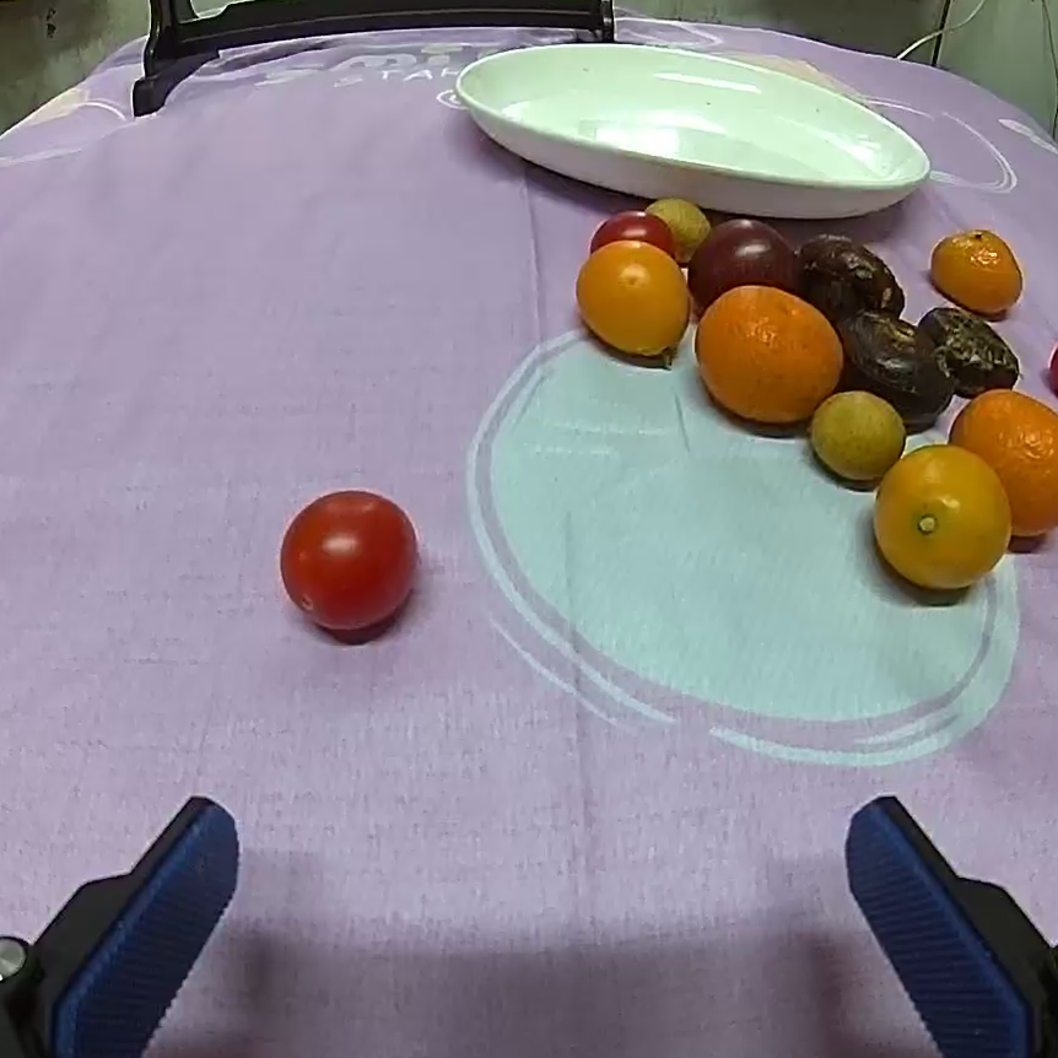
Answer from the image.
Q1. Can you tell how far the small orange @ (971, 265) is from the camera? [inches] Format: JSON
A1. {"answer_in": 10.4}

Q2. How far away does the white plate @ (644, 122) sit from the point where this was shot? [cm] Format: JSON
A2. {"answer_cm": 37.2}

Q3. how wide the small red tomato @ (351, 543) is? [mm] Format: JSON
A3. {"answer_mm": 29}

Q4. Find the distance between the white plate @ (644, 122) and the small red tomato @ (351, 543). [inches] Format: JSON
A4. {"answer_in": 14.0}

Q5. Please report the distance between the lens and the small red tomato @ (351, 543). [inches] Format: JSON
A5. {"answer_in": 5.9}

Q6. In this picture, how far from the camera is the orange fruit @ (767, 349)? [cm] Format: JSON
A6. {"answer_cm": 19.6}

